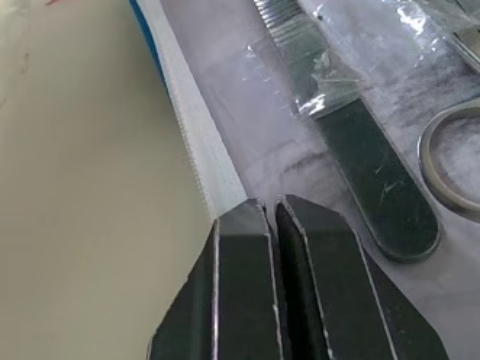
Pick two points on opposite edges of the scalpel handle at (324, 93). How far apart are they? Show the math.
True size ≈ 1.4 cm
Edge pixels: (298, 109), (353, 77)
Apparent size = √((353 - 298)² + (109 - 77)²) = 64 px
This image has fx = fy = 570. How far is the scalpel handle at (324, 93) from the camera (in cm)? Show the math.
Distance = focal length × true size / apparent size = 570 × 1.4 / 64 = 12.5 cm
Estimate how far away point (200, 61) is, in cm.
14.1
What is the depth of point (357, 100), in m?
0.119
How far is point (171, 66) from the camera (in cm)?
13.9
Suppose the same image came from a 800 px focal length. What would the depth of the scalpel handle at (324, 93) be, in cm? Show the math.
Distance = focal length × true size / apparent size = 800 × 1.4 / 64 = 17.5 cm
